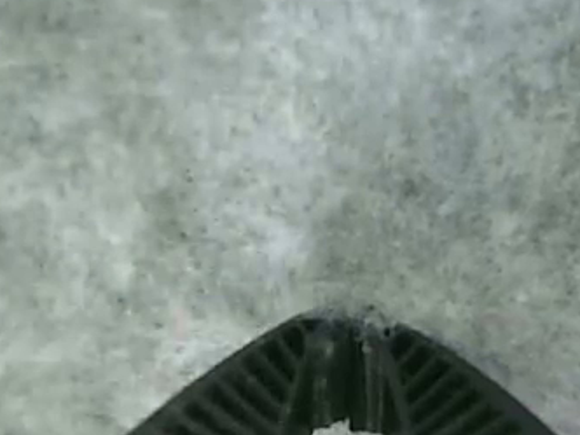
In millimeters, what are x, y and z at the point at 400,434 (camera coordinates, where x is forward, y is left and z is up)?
(102, -14, -28)

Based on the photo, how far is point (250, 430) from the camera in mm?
98

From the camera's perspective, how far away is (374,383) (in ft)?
0.380

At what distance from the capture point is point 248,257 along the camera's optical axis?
123 millimetres

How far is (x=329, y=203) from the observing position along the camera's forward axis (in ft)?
0.392

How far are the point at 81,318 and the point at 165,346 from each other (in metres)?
0.013

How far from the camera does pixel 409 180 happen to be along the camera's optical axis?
117 mm

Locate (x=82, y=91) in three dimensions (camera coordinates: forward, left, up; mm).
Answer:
(117, 29, 18)

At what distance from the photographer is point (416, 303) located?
12.2 cm

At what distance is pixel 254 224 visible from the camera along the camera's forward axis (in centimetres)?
12.2

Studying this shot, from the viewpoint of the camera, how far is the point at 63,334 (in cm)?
12.9

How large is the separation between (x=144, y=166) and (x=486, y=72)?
52mm

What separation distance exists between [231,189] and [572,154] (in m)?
0.051

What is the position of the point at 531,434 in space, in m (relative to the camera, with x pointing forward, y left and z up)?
(0.095, -0.029, -0.026)

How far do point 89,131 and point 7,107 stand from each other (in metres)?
0.012

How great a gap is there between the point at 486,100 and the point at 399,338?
3.8cm

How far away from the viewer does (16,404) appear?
134 millimetres

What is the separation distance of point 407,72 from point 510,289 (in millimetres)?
37
